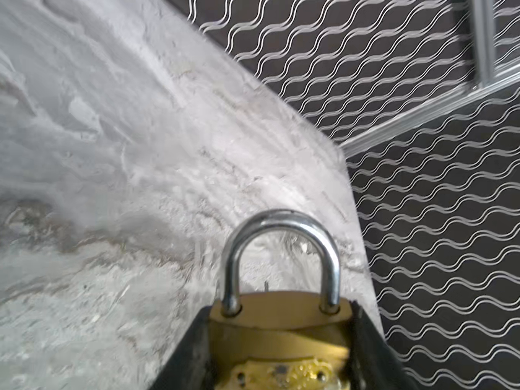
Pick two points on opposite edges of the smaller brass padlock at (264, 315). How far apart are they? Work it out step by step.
Real size ≈ 4.3 cm
Edges: (209, 315), (351, 315)
Size in the image = 351 - 209 = 142 px
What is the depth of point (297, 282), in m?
0.413
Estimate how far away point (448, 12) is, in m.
0.503
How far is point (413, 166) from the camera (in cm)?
72.9
